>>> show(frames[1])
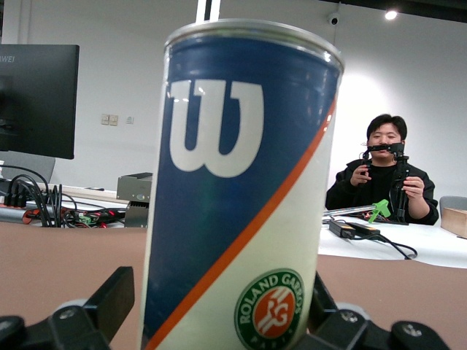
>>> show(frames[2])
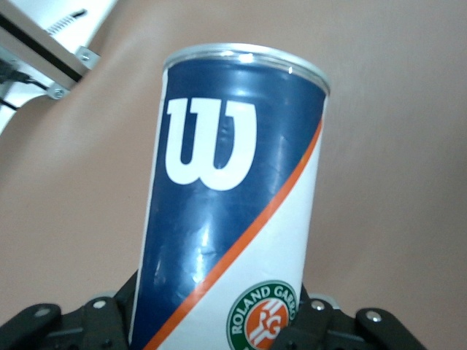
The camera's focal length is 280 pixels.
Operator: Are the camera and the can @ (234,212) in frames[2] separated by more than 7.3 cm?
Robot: yes
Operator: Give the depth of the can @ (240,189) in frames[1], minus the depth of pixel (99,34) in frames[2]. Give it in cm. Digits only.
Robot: -28.6
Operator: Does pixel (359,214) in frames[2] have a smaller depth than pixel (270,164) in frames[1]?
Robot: no
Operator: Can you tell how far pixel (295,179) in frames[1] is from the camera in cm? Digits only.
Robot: 9.7
